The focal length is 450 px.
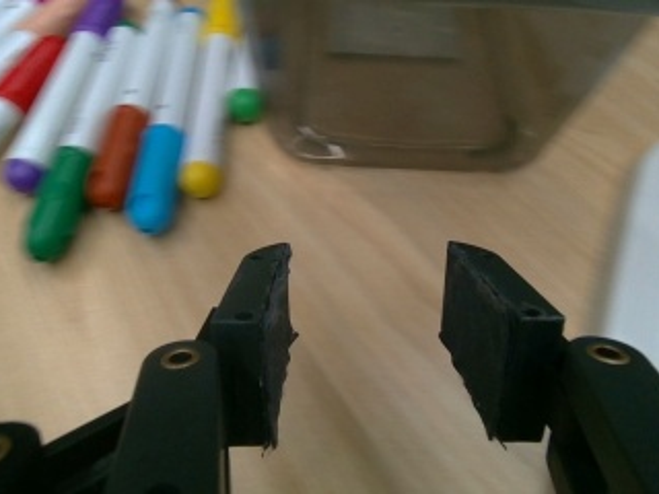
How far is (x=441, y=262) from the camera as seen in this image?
0.570 feet

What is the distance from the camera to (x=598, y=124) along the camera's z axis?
0.704 ft

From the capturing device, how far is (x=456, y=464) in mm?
138

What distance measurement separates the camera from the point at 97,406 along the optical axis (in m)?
0.143

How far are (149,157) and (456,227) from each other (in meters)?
0.125

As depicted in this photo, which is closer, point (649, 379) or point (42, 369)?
point (649, 379)

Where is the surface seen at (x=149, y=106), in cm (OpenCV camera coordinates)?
(-7.8, -6.1, 19.4)

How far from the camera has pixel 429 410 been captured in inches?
5.73

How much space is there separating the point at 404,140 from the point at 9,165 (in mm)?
156

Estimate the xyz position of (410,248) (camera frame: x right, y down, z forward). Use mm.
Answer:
(32, 0, 176)

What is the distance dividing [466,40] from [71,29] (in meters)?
0.207

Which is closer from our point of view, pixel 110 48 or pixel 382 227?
pixel 382 227

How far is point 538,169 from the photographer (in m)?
0.199

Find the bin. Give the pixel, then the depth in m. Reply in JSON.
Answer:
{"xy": [431, 93], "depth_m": 0.155}

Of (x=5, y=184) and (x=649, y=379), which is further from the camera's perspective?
(x=5, y=184)

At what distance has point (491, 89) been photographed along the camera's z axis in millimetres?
151

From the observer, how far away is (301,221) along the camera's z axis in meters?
0.181

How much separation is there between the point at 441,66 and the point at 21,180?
0.529 feet
